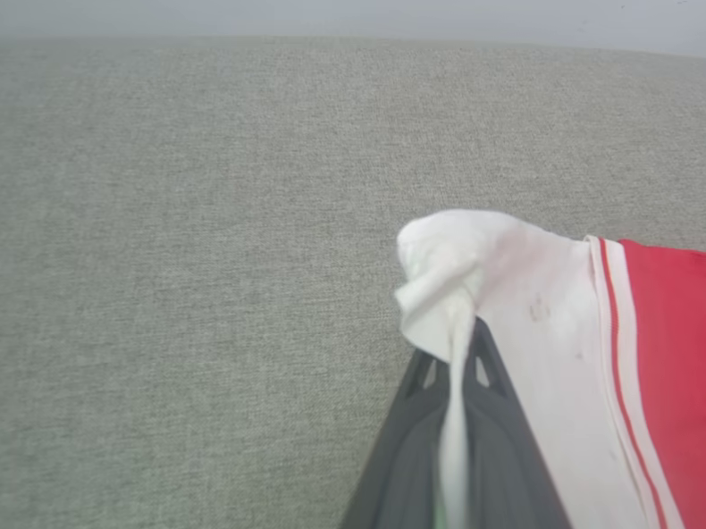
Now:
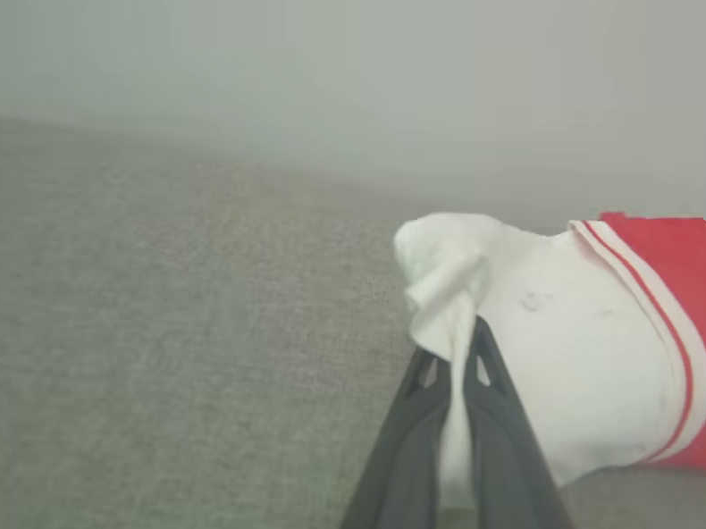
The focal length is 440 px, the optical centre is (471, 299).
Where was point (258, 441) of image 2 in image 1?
[154, 197]
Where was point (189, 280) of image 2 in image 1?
[77, 120]
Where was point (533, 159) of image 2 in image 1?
out of view
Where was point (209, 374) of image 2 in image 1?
[109, 170]
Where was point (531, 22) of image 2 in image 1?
out of view
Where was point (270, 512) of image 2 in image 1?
[170, 229]
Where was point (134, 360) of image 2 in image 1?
[55, 173]
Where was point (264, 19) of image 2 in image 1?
out of view
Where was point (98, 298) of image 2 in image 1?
[16, 145]
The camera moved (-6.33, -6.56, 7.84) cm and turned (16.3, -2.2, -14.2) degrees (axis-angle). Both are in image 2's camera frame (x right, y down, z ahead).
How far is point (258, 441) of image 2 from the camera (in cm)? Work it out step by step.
Same point in image 1: (154, 197)
Lens distortion: small
With the camera's turn undone = (154, 197) rotated by (-16.3, 2.2, 14.2) degrees = (210, 257)
Shift in y = 257 − 441 = -184 px
Pixels from centre = 257 − 299 = -42 px
Depth = (focal length × move down − pixels from centre × move ahead) / shift = (440 × (-6.56) − (-42) × 7.84) / (-184) = (-2886.4 − (-329.28)) / (-184) = -2557.12 / (-184) = 13.9 cm
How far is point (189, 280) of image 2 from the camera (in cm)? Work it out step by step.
Same point in image 1: (77, 120)
Lens distortion: too large to triangulate
Estimated depth ≈ 17.3 cm
